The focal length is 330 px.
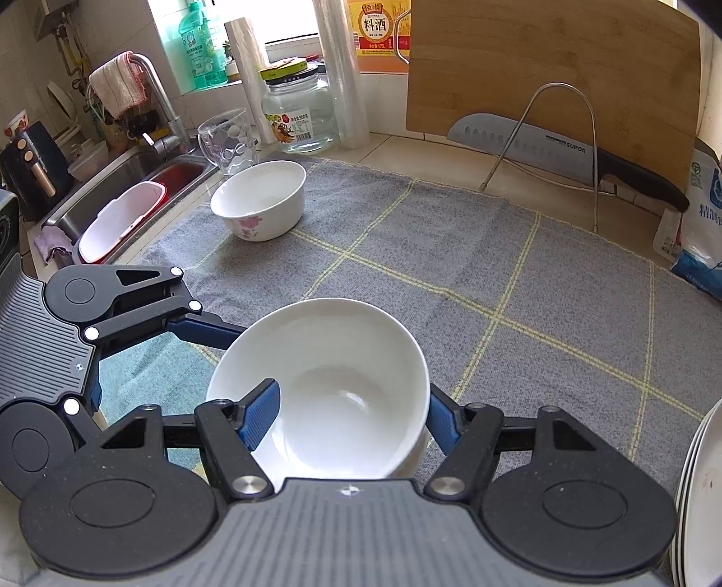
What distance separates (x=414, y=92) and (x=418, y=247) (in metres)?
0.206

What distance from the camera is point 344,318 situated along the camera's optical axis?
0.163 meters

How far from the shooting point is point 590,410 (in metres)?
0.193

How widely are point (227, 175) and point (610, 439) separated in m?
0.592

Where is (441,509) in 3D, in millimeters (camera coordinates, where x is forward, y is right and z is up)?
(47, 15, -33)

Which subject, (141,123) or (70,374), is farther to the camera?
(141,123)

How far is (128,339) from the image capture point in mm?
141

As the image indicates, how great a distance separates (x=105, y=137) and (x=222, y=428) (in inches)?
54.54

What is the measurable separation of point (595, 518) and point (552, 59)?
0.401m

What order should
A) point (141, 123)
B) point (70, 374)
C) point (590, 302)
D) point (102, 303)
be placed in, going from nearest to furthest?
1. point (70, 374)
2. point (102, 303)
3. point (590, 302)
4. point (141, 123)

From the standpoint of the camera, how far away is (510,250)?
298mm

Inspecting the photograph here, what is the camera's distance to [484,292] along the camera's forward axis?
0.899ft

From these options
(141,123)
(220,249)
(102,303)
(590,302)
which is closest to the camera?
(102,303)

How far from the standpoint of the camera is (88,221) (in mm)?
770

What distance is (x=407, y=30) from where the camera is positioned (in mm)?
340

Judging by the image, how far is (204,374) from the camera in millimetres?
270

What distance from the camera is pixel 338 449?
0.492ft

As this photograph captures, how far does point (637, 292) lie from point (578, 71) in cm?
24.1

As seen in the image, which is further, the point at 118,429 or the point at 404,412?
the point at 404,412

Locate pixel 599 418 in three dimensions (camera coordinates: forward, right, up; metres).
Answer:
(0.188, 0.184, -0.081)

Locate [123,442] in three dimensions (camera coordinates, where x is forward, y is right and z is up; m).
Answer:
(0.068, -0.059, -0.035)

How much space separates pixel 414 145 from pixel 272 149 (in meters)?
0.242

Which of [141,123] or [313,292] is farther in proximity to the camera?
[141,123]
